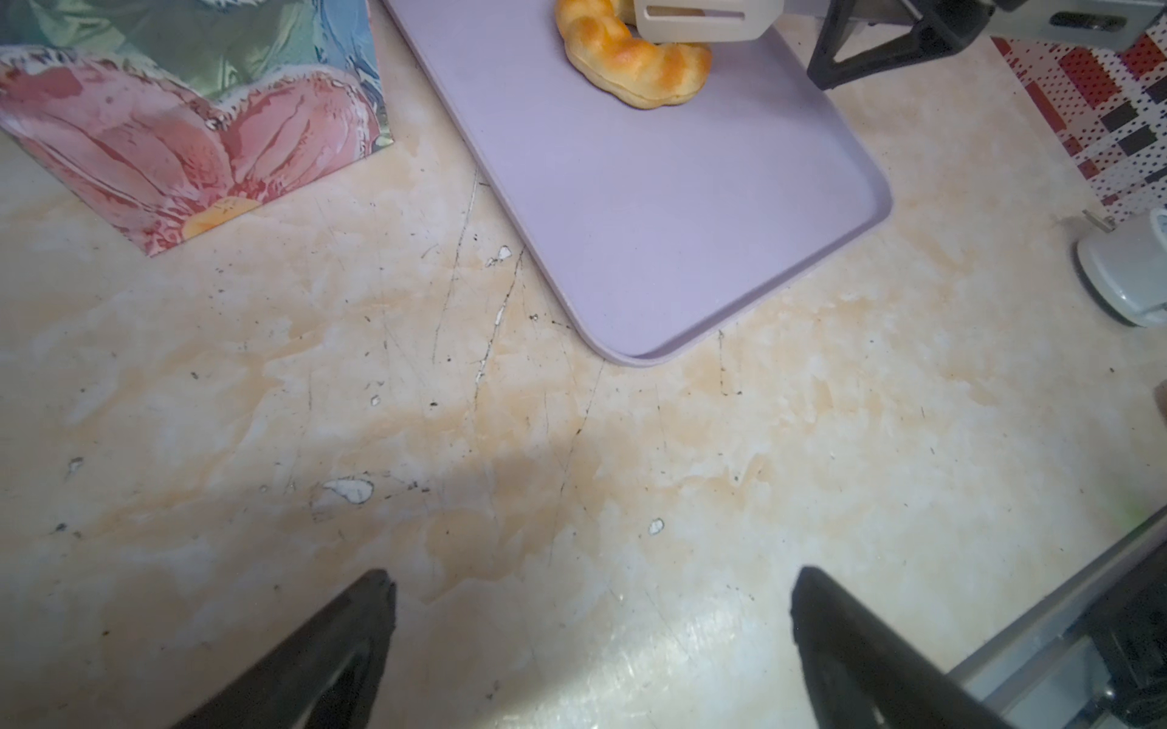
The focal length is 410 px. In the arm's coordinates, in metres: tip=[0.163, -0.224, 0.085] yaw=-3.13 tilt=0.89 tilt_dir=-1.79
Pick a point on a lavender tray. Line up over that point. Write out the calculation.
Lavender tray: at (674, 208)
Spot straight below the gripper: (535, 574)
Gap right in the image ≈ 0.074 m
Gap up in the image ≈ 0.181 m
Image right, in the arm's axes = (cos(yaw), sin(yaw)) = (cos(-3.13), sin(-3.13)) = (-1.000, -0.012)
Image up, in the arm's axes = (-sin(yaw), cos(yaw)) = (0.012, -1.000)
Move = gap right × image right + gap up × image up = 0.074 × (-1.000, -0.012) + 0.181 × (0.012, -1.000) = (-0.072, -0.182) m
Goal = tip + move = (0.163, -0.224) + (-0.072, -0.182) = (0.091, -0.406) m
Distance to move = √((-0.072)² + (-0.182)²) = 0.196 m
Lined up before moving (within 0.02 m)? 0.196 ≥ 0.02, so no
